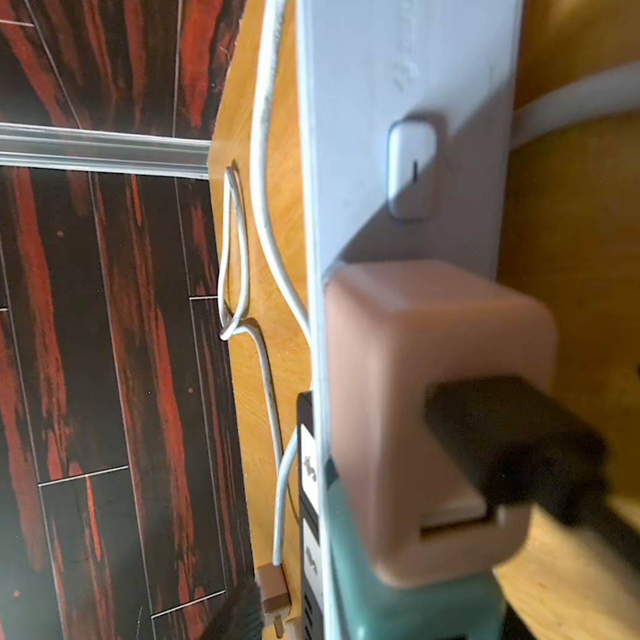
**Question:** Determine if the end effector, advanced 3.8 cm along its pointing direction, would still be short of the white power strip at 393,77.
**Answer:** no

